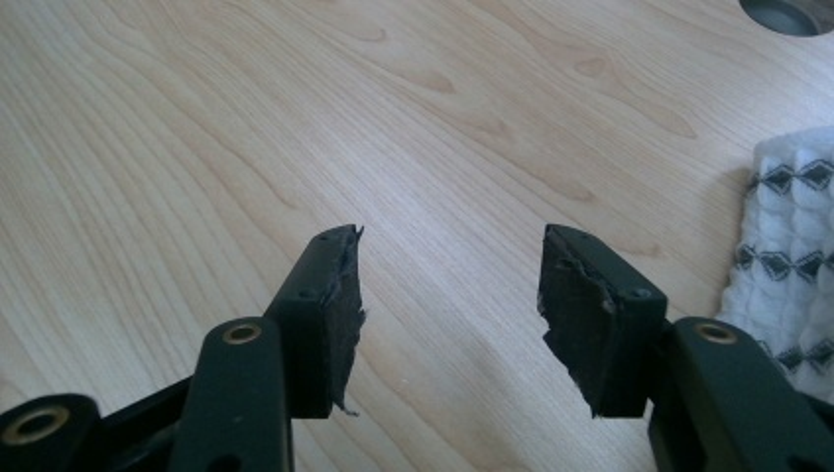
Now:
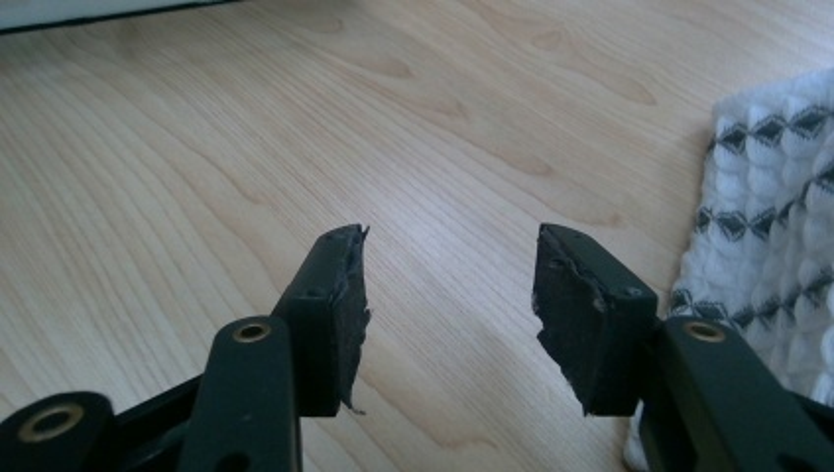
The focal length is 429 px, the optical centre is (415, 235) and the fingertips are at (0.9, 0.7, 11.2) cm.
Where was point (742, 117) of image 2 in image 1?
[788, 158]
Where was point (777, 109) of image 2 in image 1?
[826, 154]
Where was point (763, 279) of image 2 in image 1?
[811, 322]
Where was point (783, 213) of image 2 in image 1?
[831, 258]
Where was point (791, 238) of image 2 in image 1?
out of view
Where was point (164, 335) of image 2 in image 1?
[192, 337]
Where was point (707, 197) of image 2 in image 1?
[748, 235]
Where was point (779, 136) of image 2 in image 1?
[827, 181]
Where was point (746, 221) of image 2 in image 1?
[790, 262]
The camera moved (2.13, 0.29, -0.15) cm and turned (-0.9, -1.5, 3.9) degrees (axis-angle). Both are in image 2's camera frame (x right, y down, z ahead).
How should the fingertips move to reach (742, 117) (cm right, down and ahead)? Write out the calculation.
Match in image 1: (788, 158)
Lens distortion: small
Corrected for the turn = (788, 158) rotated by (0.9, 1.5, -3.9) degrees = (803, 123)
Shift in x = 803 - 742 = 61 px
Pixels from centre = 803 - 415 = 388 px
Depth = (focal length * move right - pixels from centre * move ahead) / shift = (429 * 2.13 - 388 * (-0.15)) / 61 = (913.77 - (-58.2)) / 61 = 971.97 / 61 = 15.9 cm
Right of the camera ≈ 12.3 cm
Down from the camera ≈ -4.5 cm
From the fingertips = (right, down, depth) - fingertips = (12.3, -4.5, 15.9) - (0.9, 0.7, 11.2) = (11.4, -5.2, 4.7) cm
Between the fingers? no
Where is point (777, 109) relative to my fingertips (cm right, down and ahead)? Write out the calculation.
Match in image 1: (826, 154)
Lens distortion: small
Corrected for the turn = (826, 154) rotated by (0.9, 1.5, -3.9) degrees = (843, 116)
Shift in x = 843 - 777 = 66 px
Pixels from centre = 843 - 415 = 428 px
Depth = (focal length * move right - pixels from centre * move ahead) / shift = (429 * 2.13 - 428 * (-0.15)) / 66 = (913.77 - (-64.2)) / 66 = 977.97 / 66 = 14.8 cm
Right of the camera = (x - centre x) * depth / focal length = (777 - 415) * 14.8 / 429 = 12.5 cm
Down from the camera = (y - centre y) * depth / focal length = (109 - 235) * 14.8 / 429 = -4.3 cm
From the fingertips = (right, down, depth) - fingertips = (12.5, -4.3, 14.8) - (0.9, 0.7, 11.2) = (11.6, -5.0, 3.6) cm
Between the fingers? no
